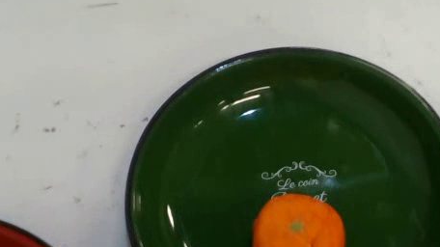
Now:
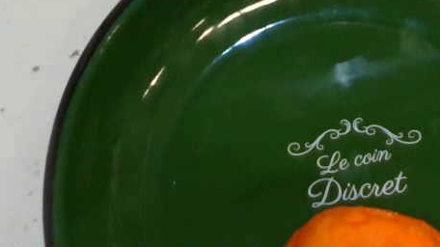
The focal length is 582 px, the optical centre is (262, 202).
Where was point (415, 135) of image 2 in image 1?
[333, 172]
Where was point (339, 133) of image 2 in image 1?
[290, 169]
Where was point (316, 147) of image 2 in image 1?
[277, 175]
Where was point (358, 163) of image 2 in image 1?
[300, 185]
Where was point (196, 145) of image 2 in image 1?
[209, 169]
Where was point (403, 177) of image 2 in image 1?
[325, 193]
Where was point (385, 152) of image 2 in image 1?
[315, 180]
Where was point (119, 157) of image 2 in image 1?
[166, 172]
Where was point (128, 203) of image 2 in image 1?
[169, 196]
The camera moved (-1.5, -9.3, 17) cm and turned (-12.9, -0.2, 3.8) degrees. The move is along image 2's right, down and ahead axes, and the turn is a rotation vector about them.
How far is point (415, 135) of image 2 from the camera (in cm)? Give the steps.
Match in image 1: (333, 172)
Lens distortion: small
Corrected for the turn = (333, 172) rotated by (12.9, 0.2, -3.8) degrees = (331, 32)
Disparity in y = 32 - 135 = -103 px
Pixels from centre = 32 - 202 = -170 px
Depth = (focal length * move down - pixels from centre * move ahead) / disparity = (582 * (-9.3) - (-170) * 17) / (-103) = (-5412.6 - (-2890)) / (-103) = -2522.6 / (-103) = 24.5 cm
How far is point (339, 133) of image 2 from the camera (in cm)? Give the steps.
Match in image 1: (290, 169)
Lens distortion: small
Corrected for the turn = (290, 169) rotated by (12.9, 0.2, -3.8) degrees = (286, 32)
Disparity in y = 32 - 133 = -101 px
Pixels from centre = 32 - 202 = -170 px
Depth = (focal length * move down - pixels from centre * move ahead) / disparity = (582 * (-9.3) - (-170) * 17) / (-101) = (-5412.6 - (-2890)) / (-101) = -2522.6 / (-101) = 25.0 cm
